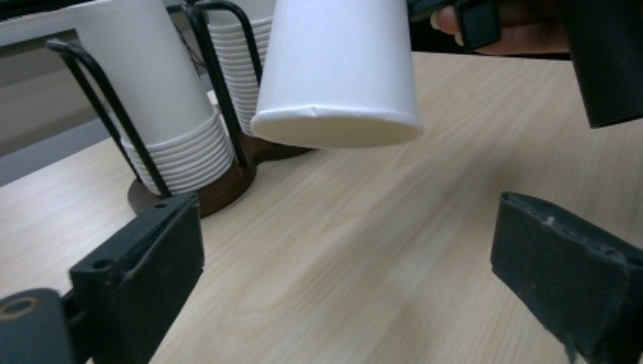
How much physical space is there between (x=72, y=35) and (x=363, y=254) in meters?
1.54

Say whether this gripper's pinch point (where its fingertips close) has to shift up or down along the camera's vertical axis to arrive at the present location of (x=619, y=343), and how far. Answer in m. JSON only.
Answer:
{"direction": "down", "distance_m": 0.022}

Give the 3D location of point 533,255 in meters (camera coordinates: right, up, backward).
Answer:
(0.050, -0.017, -0.077)

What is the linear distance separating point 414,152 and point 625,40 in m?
0.15

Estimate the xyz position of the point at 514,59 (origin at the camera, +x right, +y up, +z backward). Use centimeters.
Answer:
(24.2, 15.4, -40.9)

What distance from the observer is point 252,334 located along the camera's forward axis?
0.538 ft

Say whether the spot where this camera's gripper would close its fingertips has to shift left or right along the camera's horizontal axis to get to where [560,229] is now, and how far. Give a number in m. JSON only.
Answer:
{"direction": "right", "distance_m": 0.042}

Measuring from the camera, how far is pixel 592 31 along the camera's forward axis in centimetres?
13.5

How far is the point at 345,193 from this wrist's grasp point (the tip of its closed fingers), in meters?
0.13

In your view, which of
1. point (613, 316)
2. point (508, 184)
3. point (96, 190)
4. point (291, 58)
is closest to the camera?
point (613, 316)

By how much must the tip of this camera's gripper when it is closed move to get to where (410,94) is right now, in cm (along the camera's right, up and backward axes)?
(2.7, 4.4, -2.2)

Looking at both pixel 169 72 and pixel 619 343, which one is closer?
pixel 619 343

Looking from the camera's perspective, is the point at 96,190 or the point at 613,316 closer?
the point at 613,316

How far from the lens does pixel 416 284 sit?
6.82 inches

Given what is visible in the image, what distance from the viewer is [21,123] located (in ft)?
4.00

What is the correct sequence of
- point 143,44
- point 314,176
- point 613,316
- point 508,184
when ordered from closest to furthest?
point 613,316
point 143,44
point 508,184
point 314,176

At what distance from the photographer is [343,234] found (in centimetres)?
21.1

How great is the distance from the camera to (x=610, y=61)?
13.2cm

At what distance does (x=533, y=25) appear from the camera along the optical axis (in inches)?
6.81

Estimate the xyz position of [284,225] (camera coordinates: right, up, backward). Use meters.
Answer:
(-0.026, -0.029, -0.225)

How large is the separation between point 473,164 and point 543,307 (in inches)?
7.50

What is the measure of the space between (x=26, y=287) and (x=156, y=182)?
107 millimetres

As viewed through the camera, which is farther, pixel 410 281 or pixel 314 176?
pixel 314 176

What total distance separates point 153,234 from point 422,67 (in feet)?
1.40

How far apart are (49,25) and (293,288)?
151.3 centimetres

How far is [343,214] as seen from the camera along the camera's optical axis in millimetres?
226

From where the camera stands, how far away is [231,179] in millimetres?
260
